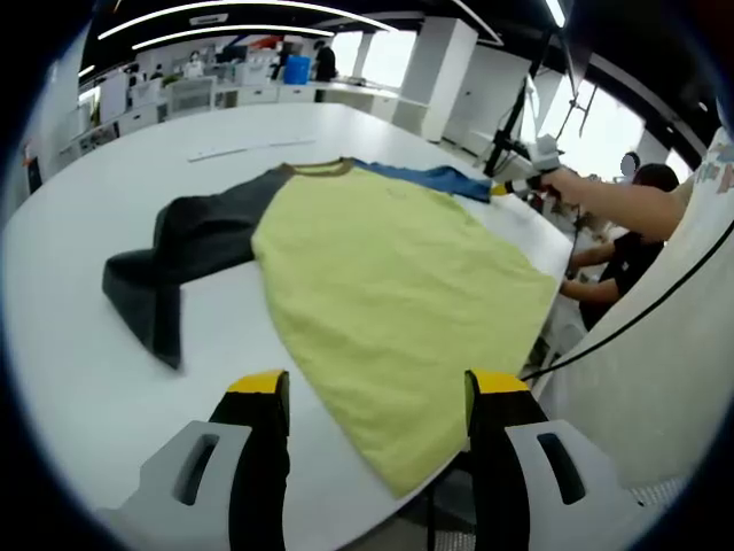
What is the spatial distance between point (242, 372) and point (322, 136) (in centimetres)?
57.9

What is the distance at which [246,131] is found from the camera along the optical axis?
0.489m

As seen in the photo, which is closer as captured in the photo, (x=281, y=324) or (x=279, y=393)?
(x=279, y=393)

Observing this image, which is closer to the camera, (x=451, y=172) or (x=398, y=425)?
(x=398, y=425)

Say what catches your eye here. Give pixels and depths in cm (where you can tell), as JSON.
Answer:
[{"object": "table", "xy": [92, 379]}, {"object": "garment", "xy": [390, 276], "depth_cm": 24.5}]

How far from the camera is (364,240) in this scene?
0.274 metres

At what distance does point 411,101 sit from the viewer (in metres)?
2.948

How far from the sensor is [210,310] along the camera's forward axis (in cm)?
16.9

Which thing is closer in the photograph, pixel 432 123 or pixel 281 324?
pixel 281 324

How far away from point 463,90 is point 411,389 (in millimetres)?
5353

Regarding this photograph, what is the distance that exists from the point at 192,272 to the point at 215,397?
0.401 feet

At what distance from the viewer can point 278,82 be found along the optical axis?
188.3cm

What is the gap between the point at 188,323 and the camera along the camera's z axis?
0.154 m

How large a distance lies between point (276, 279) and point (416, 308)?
0.427ft

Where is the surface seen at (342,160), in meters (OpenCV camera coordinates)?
(-0.064, -0.207, 0.425)

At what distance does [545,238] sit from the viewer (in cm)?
45.2

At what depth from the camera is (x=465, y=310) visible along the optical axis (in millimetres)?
237

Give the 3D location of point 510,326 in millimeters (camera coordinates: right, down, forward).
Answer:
(149, 63, 236)
